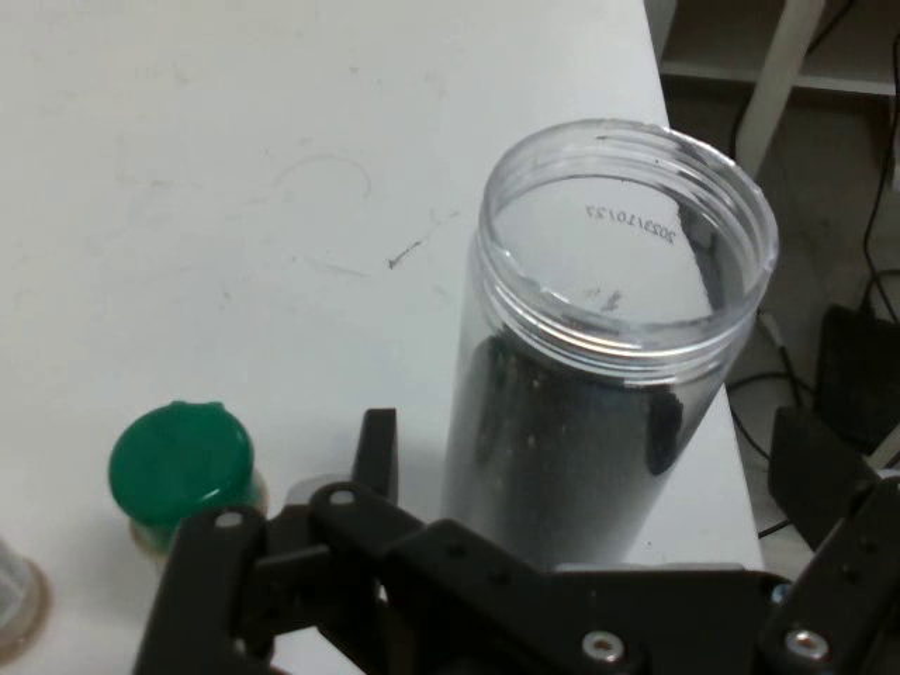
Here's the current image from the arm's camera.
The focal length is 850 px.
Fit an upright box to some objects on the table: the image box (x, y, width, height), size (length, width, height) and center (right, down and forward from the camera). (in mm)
clear plastic container: [444, 121, 334, 446], [60, 58, 176], [32, 29, 244] mm

